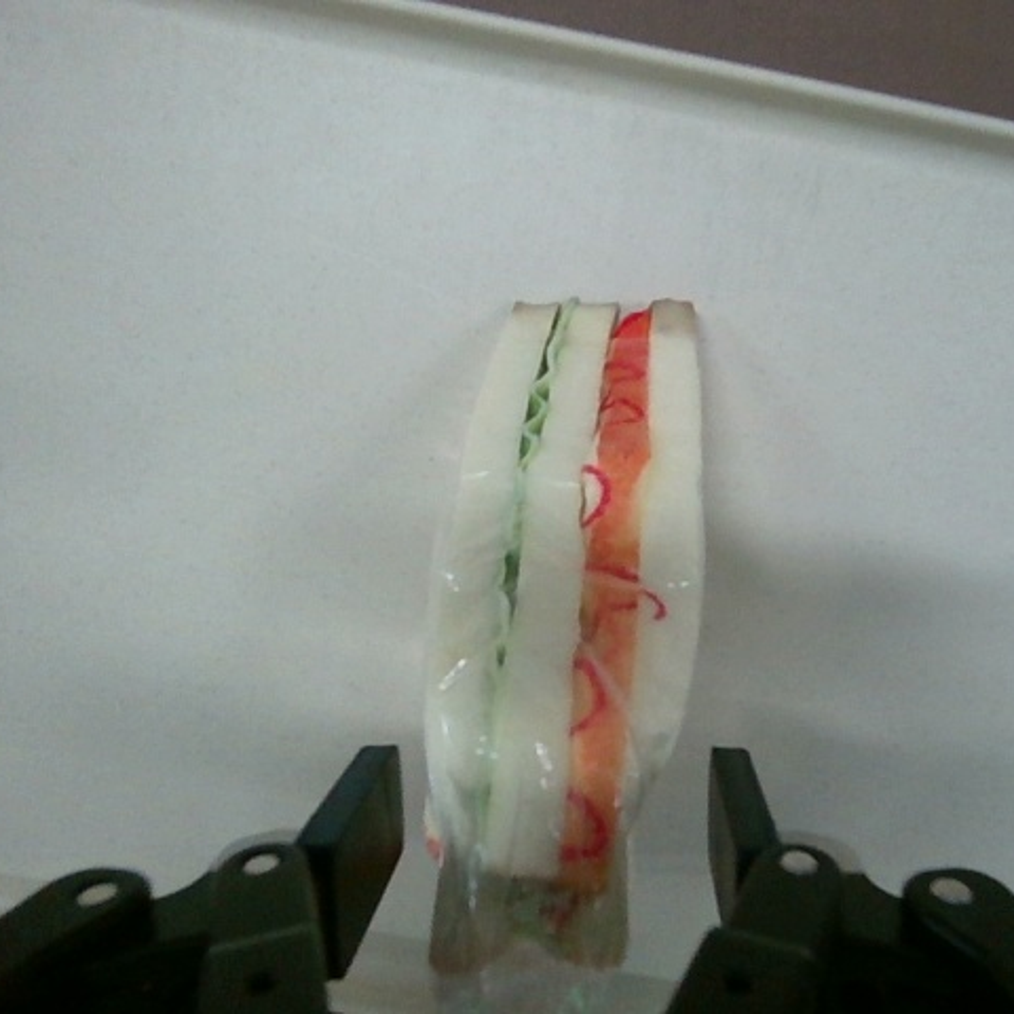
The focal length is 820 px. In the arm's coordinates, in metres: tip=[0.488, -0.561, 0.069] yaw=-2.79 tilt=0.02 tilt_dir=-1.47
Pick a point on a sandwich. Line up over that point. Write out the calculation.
Sandwich: at (569, 634)
Spot straight below the gripper: (559, 780)
Error right in the image ≈ 0.003 m
Error up in the image ≈ 0.034 m
Image right, in the arm's axes = (cos(yaw), sin(yaw)) = (cos(-2.79), sin(-2.79)) = (-0.939, -0.344)
Image up, in the arm's axes = (-sin(yaw), cos(yaw)) = (0.344, -0.939)
Move = error right * image right + error up * image up = 0.003 * (-0.939, -0.344) + 0.034 * (0.344, -0.939) = (0.009, -0.033) m
Goal = tip + move = (0.488, -0.561) + (0.009, -0.033) = (0.497, -0.594) m
Distance to move = sqrt(0.009^2 + (-0.033)^2) = 0.034 m
Already lined up (within 0.02 m)? 0.034 >= 0.02, so no
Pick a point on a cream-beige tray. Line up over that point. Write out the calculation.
Cream-beige tray: at (191, 317)
Spot straight below the gripper: (559, 780)
Error right in the image ≈ -0.094 m
Error up in the image ≈ 0.097 m
Image right, in the arm's axes = (cos(yaw), sin(yaw)) = (cos(-2.79), sin(-2.79)) = (-0.939, -0.344)
Image up, in the arm's axes = (-sin(yaw), cos(yaw)) = (0.344, -0.939)
Move = error right * image right + error up * image up = -0.094 * (-0.939, -0.344) + 0.097 * (0.344, -0.939) = (0.122, -0.059) m
Goal = tip + move = (0.488, -0.561) + (0.122, -0.059) = (0.610, -0.620) m
Distance to move = sqrt(0.122^2 + (-0.059)^2) = 0.136 m
Already lined up (within 0.02 m)? 0.136 >= 0.02, so no
